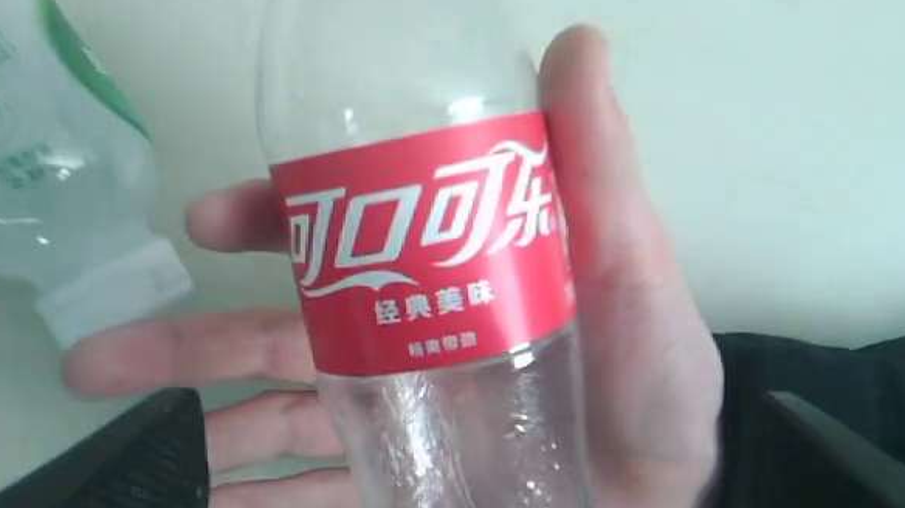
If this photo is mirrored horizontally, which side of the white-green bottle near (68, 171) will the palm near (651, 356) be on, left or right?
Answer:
left
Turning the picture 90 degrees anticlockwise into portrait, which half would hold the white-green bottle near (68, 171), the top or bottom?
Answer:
bottom
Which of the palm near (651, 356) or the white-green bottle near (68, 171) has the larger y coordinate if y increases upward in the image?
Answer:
the white-green bottle
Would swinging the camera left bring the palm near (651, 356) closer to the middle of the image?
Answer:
no
